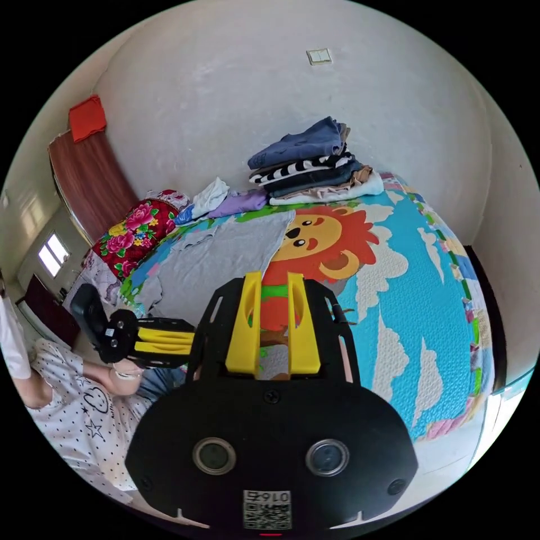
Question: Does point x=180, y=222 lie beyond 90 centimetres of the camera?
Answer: yes

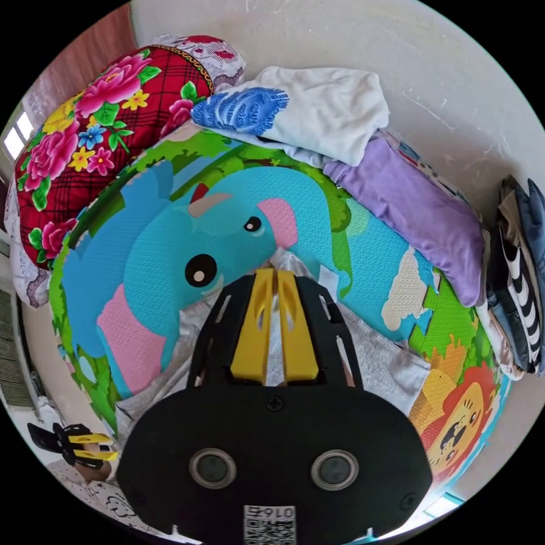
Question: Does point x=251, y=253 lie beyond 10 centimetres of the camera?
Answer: yes

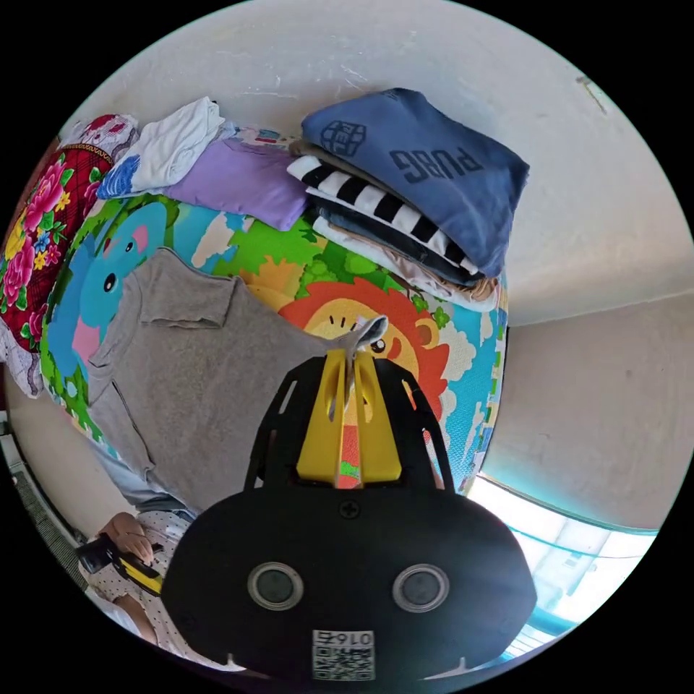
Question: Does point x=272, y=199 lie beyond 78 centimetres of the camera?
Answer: no

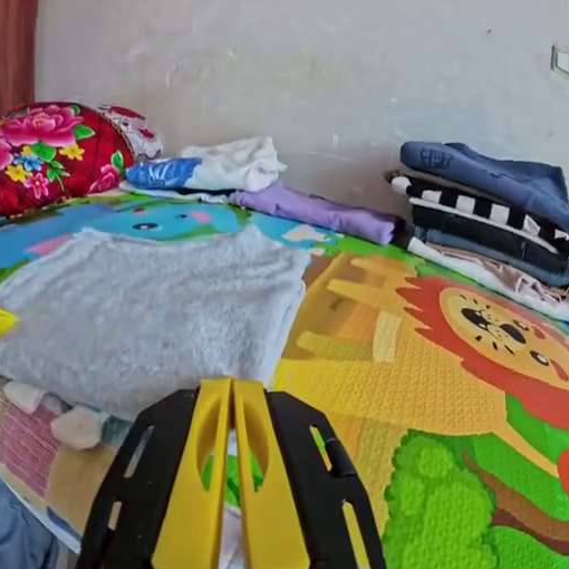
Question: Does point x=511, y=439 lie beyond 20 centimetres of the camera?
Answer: yes

